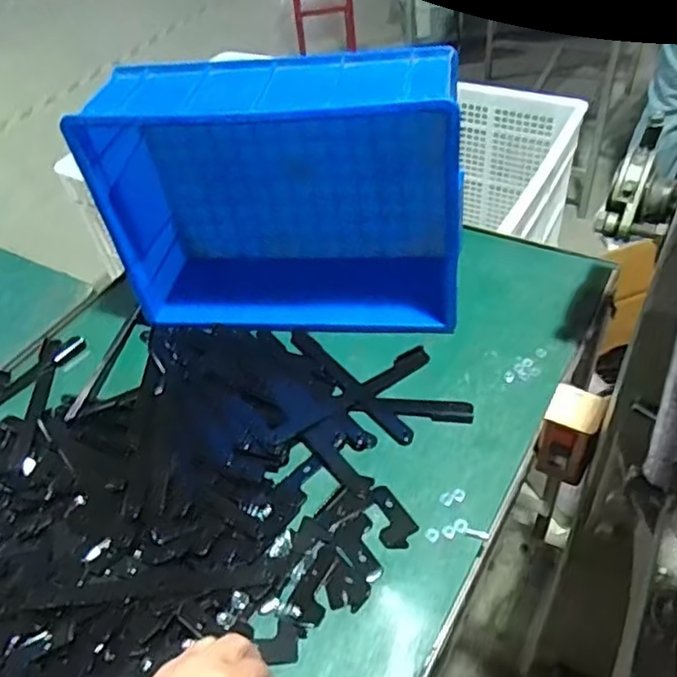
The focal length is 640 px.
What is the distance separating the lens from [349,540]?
1.968 feet

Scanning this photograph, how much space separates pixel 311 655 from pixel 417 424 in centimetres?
24.9

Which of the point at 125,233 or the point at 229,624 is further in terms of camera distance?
the point at 125,233

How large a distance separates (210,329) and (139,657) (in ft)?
1.254

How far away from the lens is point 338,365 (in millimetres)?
741

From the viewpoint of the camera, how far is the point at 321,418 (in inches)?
27.13

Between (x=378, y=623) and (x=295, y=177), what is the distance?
1.684 ft

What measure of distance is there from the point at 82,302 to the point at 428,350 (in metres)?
0.463

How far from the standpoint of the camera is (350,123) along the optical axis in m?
0.728

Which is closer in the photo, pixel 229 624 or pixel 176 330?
pixel 229 624

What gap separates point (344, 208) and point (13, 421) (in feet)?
1.527

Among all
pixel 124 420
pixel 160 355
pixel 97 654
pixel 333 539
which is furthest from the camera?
pixel 160 355

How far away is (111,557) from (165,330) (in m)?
0.303

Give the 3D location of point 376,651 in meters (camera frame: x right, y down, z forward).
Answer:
(0.032, 0.261, 0.532)

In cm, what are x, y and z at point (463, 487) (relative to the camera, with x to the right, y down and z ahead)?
(12.2, 14.6, 62.5)

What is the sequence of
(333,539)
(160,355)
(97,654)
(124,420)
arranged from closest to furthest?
(97,654)
(333,539)
(124,420)
(160,355)

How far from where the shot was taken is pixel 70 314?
839 millimetres

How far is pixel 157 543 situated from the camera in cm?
59.2

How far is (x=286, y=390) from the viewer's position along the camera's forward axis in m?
0.715

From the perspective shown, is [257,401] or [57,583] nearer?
[57,583]

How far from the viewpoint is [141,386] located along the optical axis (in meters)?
0.732

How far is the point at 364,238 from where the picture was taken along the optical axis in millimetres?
843

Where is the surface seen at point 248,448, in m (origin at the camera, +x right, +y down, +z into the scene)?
(-0.094, 0.115, 0.666)
